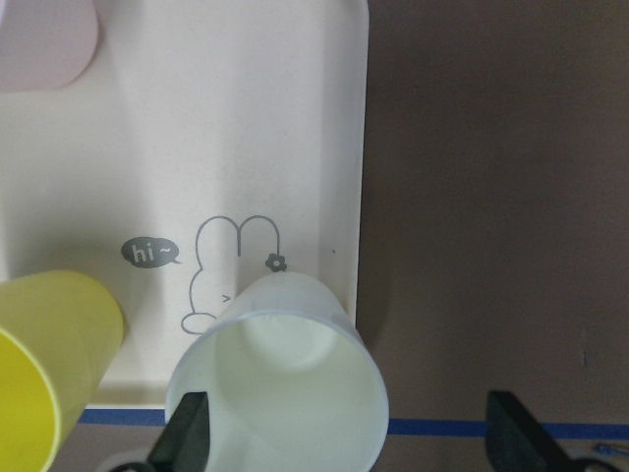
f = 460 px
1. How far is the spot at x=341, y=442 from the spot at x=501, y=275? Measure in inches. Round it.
Looks like 5in.
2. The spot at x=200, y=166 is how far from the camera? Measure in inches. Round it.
Depth: 9in.
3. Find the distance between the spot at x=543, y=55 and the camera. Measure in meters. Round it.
0.21m from the camera.
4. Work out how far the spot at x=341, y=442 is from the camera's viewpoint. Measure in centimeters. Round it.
Around 18cm.
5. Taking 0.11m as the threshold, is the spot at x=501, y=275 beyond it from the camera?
yep
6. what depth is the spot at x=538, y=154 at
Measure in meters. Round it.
It's 0.22m away.
